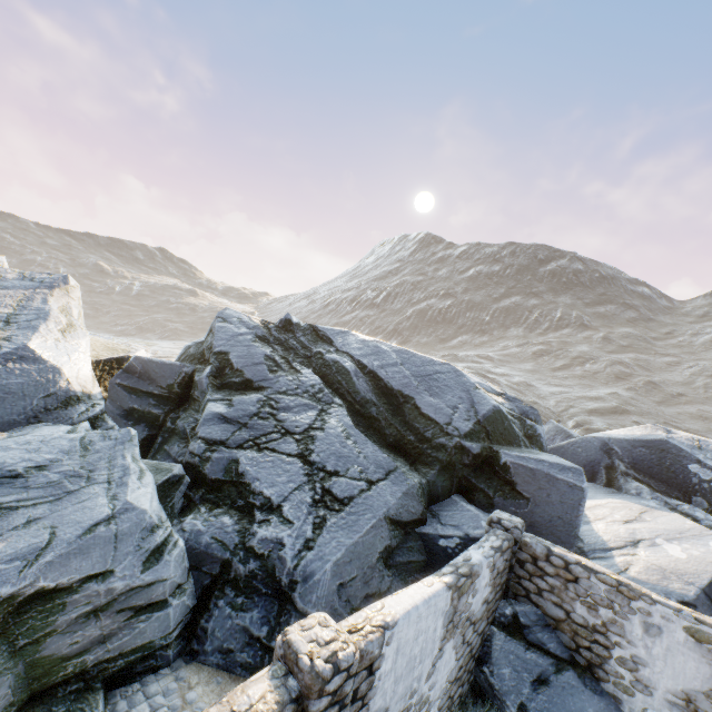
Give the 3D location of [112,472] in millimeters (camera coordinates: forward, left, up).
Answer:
(7188, 4908, -2347)

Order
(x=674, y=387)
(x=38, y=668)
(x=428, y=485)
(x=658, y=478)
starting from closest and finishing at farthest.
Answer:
(x=38, y=668)
(x=428, y=485)
(x=658, y=478)
(x=674, y=387)

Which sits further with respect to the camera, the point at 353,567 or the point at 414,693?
the point at 353,567

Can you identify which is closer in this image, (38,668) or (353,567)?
(38,668)

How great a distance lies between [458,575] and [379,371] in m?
7.66

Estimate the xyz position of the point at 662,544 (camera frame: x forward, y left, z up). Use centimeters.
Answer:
(970, -835, -514)

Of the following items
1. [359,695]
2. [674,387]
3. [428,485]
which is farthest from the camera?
[674,387]

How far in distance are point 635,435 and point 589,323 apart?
213 ft

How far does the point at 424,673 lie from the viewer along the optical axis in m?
5.48

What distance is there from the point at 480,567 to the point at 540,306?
261 feet

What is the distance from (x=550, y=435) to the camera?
64.5ft

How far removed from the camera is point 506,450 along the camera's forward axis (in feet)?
35.6

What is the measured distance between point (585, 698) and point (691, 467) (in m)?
10.8

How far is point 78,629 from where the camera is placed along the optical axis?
5418 mm

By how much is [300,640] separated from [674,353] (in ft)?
244

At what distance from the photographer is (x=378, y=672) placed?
4.45 meters

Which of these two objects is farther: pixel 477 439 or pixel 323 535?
pixel 477 439

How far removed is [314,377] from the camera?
12.3 meters

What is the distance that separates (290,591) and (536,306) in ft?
266

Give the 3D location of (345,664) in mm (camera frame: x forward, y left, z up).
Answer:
(3699, 110, -3208)

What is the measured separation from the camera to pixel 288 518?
25.1 feet

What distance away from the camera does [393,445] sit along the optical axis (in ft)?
37.6

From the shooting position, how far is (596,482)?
1473cm
